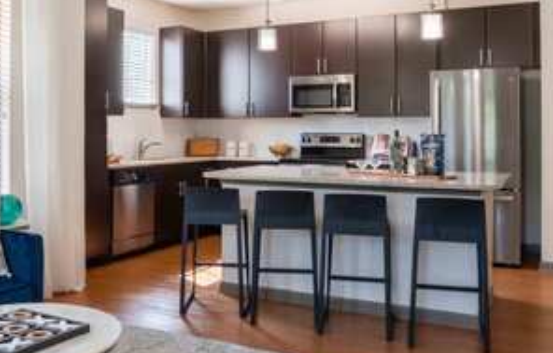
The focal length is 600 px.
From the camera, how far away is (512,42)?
5781mm

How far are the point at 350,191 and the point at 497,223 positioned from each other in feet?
7.34

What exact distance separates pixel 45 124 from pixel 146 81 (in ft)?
8.67

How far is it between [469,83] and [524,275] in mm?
1742

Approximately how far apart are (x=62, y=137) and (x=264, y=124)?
333cm

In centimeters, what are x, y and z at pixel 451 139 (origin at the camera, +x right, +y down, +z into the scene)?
(160, -36, 584)

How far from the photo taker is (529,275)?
543cm

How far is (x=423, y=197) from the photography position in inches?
151

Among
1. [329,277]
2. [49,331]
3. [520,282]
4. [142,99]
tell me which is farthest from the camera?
[142,99]

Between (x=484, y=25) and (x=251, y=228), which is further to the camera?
(x=484, y=25)

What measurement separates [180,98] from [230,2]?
1299mm

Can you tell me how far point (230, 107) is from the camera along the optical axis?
713 cm

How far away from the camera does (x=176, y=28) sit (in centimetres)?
682

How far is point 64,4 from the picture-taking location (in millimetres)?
4297

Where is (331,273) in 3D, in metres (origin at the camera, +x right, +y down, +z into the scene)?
(0.35, 0.64, 4.18)

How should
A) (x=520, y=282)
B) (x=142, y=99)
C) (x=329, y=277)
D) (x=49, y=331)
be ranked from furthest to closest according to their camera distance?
1. (x=142, y=99)
2. (x=520, y=282)
3. (x=329, y=277)
4. (x=49, y=331)

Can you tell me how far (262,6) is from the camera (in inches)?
283

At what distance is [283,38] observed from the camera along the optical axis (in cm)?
682

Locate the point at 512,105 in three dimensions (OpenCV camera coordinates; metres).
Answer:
(2.07, -0.65, 5.61)

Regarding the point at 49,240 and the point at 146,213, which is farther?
the point at 146,213

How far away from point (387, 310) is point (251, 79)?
12.7ft

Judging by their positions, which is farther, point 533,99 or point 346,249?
point 533,99

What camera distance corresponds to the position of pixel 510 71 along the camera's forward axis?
5607 mm
